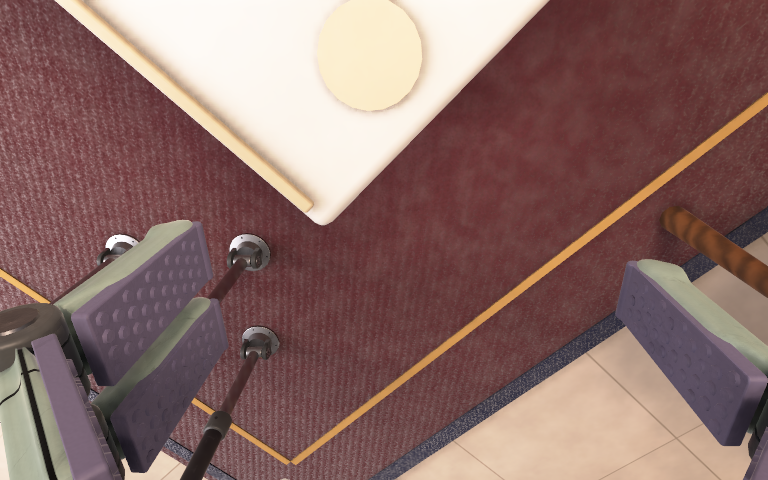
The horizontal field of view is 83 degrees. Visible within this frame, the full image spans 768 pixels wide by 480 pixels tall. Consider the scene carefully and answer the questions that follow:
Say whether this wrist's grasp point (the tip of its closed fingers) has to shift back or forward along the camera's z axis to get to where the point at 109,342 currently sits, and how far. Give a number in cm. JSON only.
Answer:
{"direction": "back", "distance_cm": 4.4}

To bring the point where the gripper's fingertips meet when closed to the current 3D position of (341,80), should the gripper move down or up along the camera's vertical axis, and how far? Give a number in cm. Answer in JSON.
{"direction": "up", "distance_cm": 16.9}

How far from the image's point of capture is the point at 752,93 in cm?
81.2

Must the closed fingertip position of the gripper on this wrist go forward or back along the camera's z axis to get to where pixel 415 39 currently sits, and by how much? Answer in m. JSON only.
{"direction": "forward", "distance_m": 0.274}

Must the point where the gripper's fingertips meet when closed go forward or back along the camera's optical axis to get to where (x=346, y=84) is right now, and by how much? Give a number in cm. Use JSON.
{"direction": "forward", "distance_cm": 29.4}

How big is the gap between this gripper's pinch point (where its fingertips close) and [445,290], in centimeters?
90.8

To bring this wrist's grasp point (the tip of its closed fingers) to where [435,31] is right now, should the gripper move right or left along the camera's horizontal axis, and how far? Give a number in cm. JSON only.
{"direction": "right", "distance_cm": 3.9}

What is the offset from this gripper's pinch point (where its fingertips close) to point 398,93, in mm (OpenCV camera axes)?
(5, -157, 295)

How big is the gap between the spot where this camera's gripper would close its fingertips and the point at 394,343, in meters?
0.994

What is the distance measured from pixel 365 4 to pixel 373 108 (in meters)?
0.091

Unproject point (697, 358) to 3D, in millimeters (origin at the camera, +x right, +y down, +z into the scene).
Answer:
(68, 26, 95)

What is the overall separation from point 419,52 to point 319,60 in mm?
95

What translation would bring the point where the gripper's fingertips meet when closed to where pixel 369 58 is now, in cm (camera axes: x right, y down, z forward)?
(-2.2, -18.6, 28.3)

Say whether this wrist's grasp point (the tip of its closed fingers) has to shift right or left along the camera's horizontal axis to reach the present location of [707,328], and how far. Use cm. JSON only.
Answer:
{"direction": "right", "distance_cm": 6.1}

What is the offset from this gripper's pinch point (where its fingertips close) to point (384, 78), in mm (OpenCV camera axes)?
(-8, -170, 290)

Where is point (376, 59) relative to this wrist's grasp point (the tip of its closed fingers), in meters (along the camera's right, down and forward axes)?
(-0.016, -0.185, 0.283)

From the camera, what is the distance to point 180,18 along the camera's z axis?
41.5 cm

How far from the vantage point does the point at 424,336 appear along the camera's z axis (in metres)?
1.081

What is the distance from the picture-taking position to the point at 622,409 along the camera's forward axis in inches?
45.72
